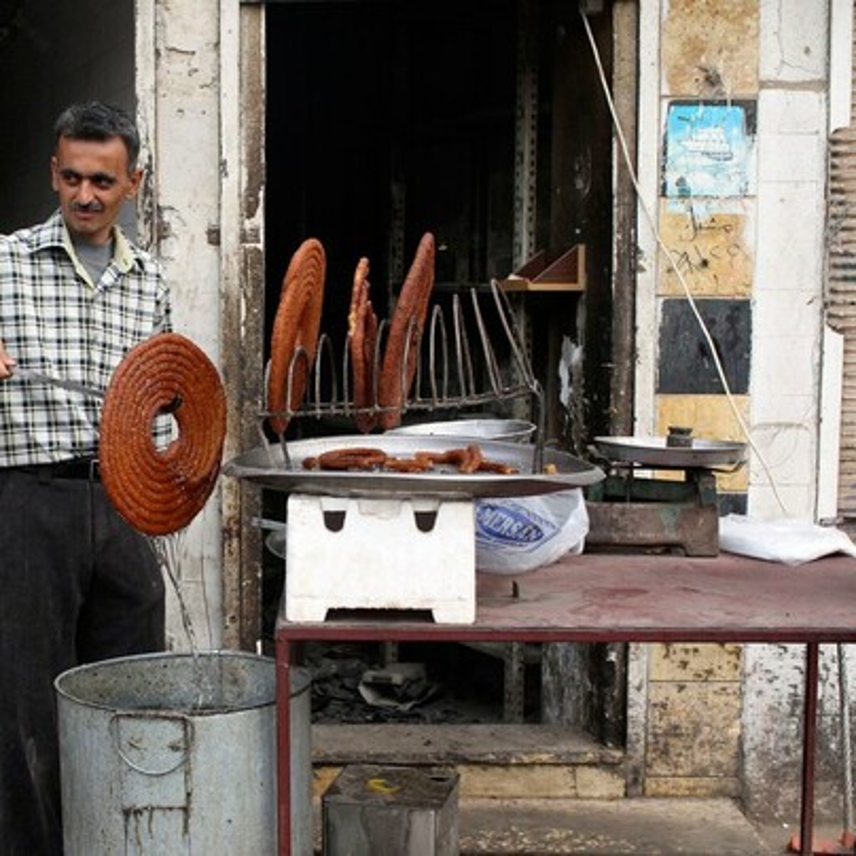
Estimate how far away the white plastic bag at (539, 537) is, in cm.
379.1
